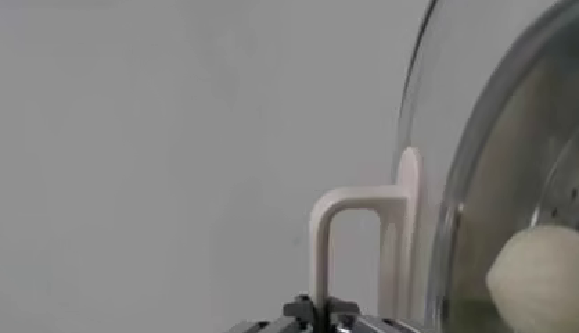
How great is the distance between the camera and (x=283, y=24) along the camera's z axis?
51.4cm

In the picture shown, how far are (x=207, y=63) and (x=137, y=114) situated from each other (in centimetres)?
10.1

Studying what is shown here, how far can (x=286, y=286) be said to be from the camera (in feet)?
1.806

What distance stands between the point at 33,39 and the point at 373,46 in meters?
0.388

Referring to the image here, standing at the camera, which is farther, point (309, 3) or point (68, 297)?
point (68, 297)

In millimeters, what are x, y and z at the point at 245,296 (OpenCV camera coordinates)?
(-54, 160, 554)

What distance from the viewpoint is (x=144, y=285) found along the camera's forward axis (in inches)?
22.01

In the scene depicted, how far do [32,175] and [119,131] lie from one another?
0.124 m

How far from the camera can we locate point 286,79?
1.711 ft

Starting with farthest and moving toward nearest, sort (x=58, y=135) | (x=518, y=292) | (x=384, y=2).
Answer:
(x=58, y=135) → (x=384, y=2) → (x=518, y=292)

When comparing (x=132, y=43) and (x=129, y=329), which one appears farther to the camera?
(x=129, y=329)

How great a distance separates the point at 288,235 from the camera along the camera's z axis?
0.543m

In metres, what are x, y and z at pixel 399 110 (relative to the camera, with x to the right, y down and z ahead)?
(0.125, -0.063, 0.521)

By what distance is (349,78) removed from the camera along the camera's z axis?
519 millimetres

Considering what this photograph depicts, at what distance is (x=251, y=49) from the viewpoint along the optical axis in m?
0.519

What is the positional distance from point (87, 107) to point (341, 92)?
29.6 cm

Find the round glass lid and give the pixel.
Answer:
(457,108)

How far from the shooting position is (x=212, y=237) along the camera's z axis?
547 millimetres
